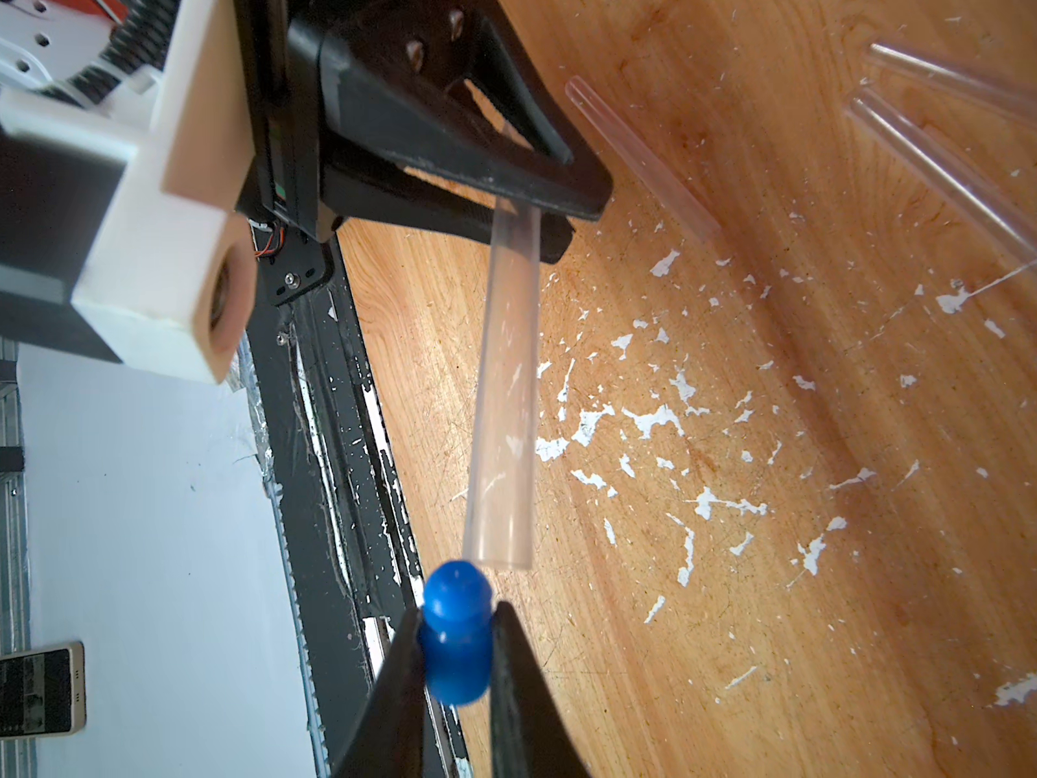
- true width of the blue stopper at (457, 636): 1.4 cm
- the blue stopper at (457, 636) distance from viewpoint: 8.3 cm
